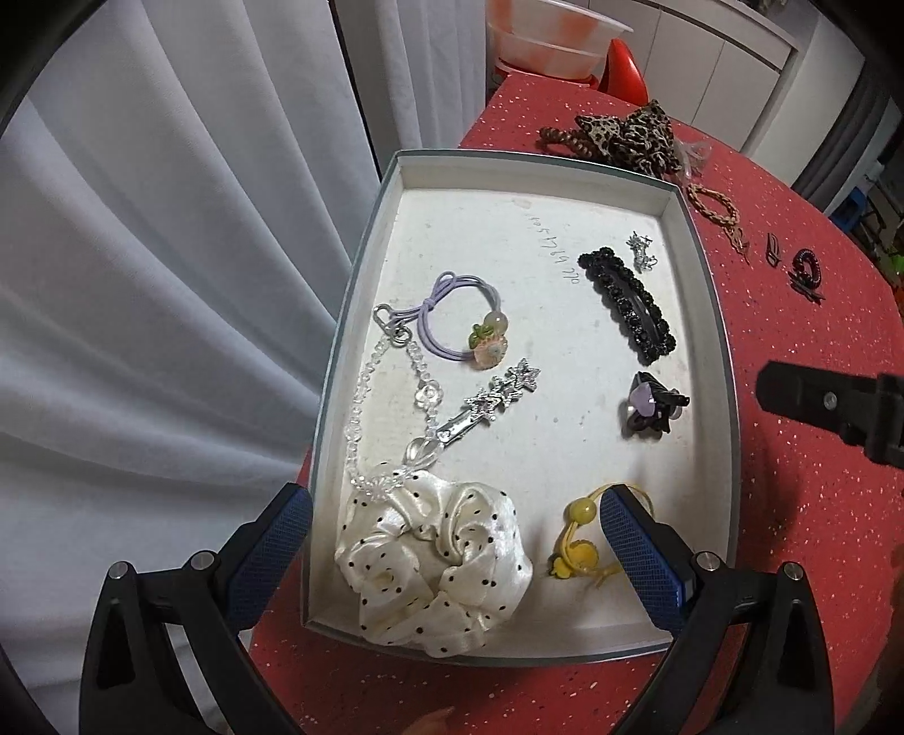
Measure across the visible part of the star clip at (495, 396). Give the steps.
Physical size ~ 6.4 cm
Edges: (438, 440), (534, 368)
Apparent size = sqrt((534 - 438)**2 + (440 - 368)**2) = 120 px
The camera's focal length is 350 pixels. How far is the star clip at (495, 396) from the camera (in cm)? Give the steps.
Depth = focal length * physical size / apparent size = 350 * 6.4 / 120 = 18.7 cm
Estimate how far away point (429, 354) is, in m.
0.190
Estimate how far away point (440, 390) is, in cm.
18.3
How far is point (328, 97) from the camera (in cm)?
26.3
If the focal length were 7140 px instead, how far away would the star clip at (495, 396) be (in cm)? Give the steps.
Depth = focal length * physical size / apparent size = 7140 * 6.4 / 120 = 380.8 cm
